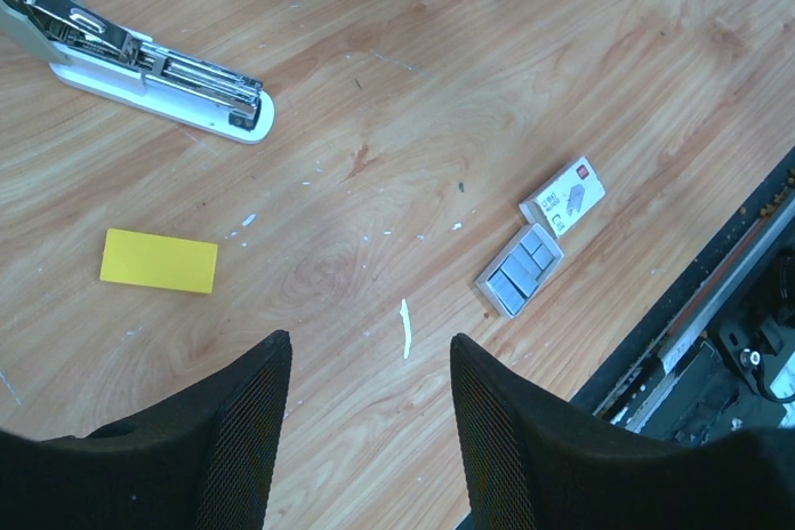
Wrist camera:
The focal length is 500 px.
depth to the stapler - 215 mm
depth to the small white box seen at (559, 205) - 313 mm
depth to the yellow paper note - 231 mm
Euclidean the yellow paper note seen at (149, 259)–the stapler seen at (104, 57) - 91 mm
